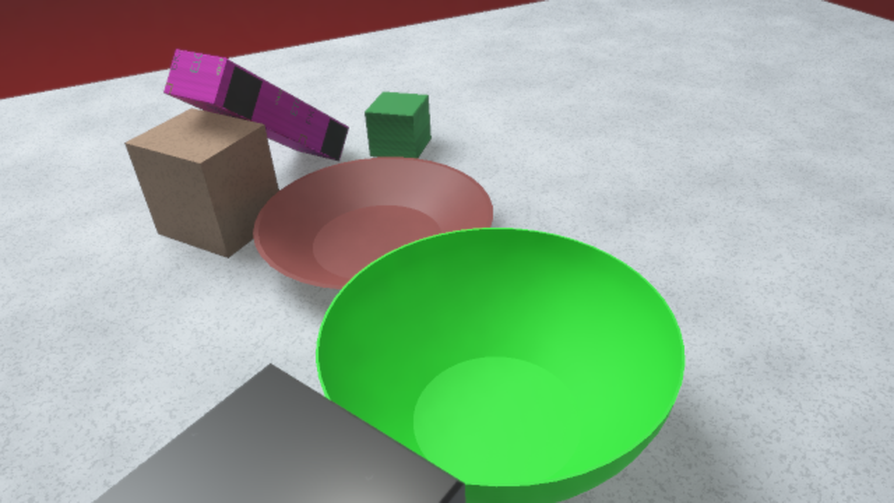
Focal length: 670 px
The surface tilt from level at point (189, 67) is 49°.
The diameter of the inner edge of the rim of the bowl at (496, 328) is 141 mm.
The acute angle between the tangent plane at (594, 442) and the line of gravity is 48°.
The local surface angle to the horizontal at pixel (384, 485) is 0°.
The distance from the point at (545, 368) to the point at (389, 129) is 246 mm.
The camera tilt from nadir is 54°.
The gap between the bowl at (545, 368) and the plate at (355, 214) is 26 mm.
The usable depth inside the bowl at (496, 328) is 53 mm.
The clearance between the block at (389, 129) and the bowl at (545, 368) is 185 mm.
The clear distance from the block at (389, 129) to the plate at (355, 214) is 36 mm.
